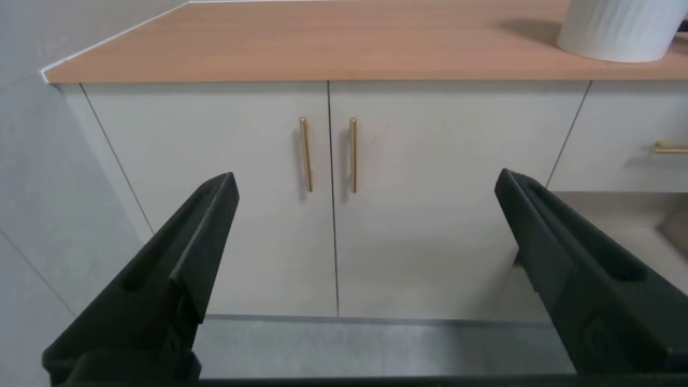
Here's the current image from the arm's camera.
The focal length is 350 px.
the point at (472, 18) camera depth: 748 millimeters
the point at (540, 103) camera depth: 550 millimeters
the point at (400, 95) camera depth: 548 millimeters
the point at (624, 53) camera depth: 512 millimeters
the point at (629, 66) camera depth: 510 millimeters
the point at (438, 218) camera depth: 713 millimeters
